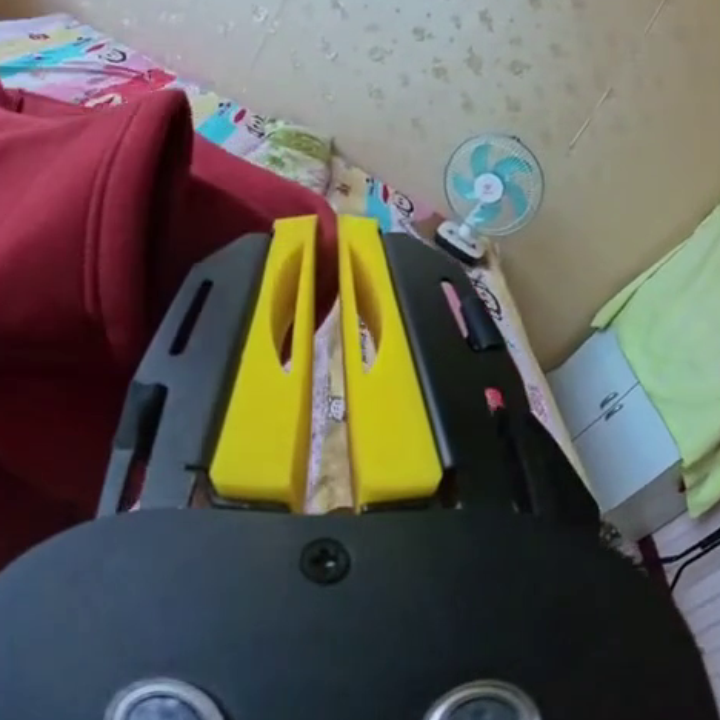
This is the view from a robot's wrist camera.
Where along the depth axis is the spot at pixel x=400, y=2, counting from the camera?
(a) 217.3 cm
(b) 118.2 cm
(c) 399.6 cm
b
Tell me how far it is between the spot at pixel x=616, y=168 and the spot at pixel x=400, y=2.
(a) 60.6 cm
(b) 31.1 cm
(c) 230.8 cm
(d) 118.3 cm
d
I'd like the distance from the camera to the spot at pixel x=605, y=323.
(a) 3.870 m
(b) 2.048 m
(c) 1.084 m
b
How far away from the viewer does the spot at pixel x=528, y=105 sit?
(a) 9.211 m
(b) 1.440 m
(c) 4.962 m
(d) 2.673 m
b
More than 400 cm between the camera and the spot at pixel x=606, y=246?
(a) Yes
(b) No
b
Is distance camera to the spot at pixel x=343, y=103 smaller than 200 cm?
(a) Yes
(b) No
a
